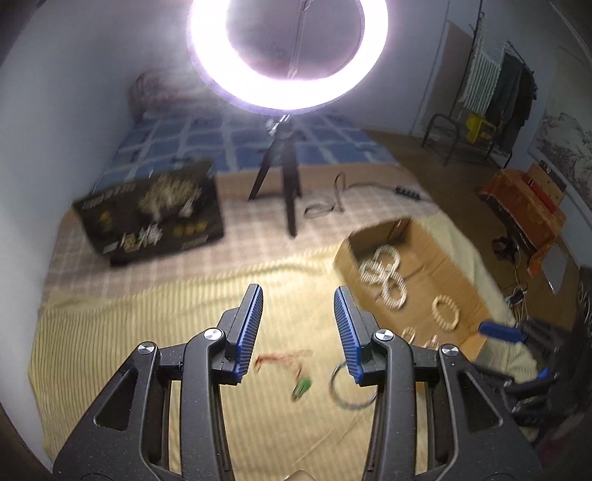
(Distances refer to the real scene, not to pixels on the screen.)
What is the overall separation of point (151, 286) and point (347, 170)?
1.725ft

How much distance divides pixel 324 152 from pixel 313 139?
10.0 cm

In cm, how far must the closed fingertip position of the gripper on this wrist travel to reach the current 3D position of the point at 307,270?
22.6

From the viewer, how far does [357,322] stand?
0.088 metres

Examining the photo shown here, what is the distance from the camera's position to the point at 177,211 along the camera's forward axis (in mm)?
309

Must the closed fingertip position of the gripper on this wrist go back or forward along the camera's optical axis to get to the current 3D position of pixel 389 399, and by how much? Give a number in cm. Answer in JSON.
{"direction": "back", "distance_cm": 8.4}

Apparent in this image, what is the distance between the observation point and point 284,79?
249 millimetres

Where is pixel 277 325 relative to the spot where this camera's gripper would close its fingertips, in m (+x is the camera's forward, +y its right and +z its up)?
(0.161, -0.026, -0.089)

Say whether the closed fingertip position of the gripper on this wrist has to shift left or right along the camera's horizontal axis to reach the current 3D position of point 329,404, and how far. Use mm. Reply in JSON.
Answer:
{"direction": "right", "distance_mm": 40}

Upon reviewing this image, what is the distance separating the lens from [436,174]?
4.654ft

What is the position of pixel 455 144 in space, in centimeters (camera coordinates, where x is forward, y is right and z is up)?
(140.6, 127.2, 71.7)

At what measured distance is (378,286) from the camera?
0.341 metres

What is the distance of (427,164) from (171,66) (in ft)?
5.775

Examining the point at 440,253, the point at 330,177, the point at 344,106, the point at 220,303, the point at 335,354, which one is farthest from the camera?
the point at 344,106

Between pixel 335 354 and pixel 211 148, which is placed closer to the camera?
pixel 335 354

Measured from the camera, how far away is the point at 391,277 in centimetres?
35.3

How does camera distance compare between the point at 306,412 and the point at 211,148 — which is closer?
the point at 306,412

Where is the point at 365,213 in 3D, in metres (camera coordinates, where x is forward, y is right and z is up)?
(0.474, 0.148, 0.045)

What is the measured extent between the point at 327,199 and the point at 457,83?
236.3 centimetres

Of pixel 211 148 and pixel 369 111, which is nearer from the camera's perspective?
pixel 211 148

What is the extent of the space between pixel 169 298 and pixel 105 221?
15.7 cm

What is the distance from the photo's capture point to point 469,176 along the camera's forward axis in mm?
1559

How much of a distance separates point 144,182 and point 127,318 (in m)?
0.198

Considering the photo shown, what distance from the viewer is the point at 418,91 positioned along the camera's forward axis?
1.565m

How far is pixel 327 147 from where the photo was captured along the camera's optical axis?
0.700 m

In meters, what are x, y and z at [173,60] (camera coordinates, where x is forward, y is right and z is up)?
(0.633, -0.512, 0.722)

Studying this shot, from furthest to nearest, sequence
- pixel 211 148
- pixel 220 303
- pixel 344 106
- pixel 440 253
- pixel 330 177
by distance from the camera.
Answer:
pixel 344 106 > pixel 211 148 > pixel 330 177 > pixel 440 253 > pixel 220 303
